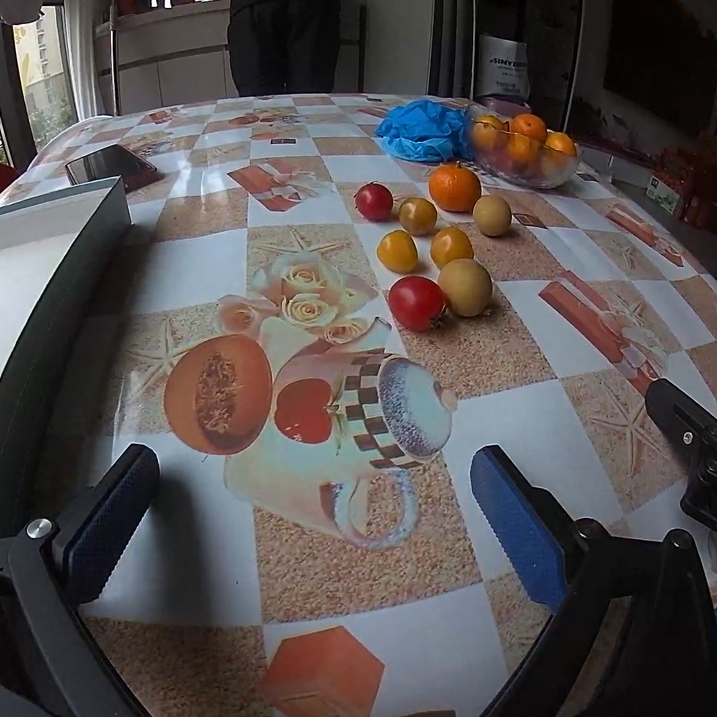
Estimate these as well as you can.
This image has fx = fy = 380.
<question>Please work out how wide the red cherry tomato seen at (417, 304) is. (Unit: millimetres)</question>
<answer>23 millimetres</answer>
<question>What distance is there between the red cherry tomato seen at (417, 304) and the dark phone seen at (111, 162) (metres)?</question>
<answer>0.342 metres</answer>
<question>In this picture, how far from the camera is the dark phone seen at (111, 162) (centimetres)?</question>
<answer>31.4 centimetres</answer>
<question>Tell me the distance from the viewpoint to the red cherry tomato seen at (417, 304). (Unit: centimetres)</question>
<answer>14.5 centimetres</answer>
